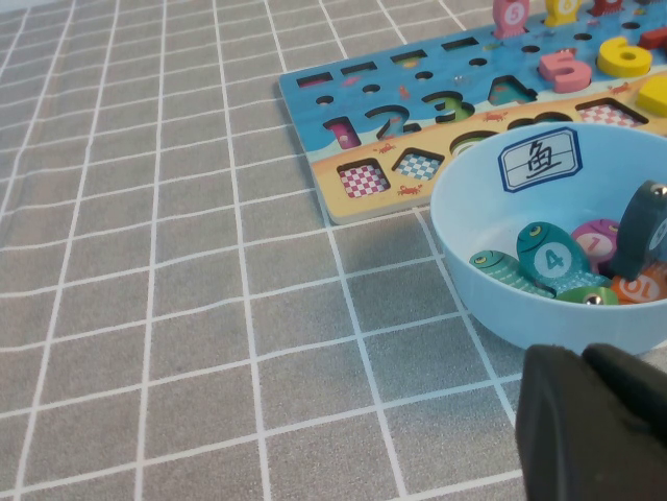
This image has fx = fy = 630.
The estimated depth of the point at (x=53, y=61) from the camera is 25.0 inches.
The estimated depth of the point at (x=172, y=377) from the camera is 12.3 inches.
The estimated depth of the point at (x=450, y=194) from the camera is 12.4 inches.
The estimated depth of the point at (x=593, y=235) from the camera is 12.4 inches.
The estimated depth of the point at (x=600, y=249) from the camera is 12.1 inches.
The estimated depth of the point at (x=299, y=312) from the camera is 13.0 inches.
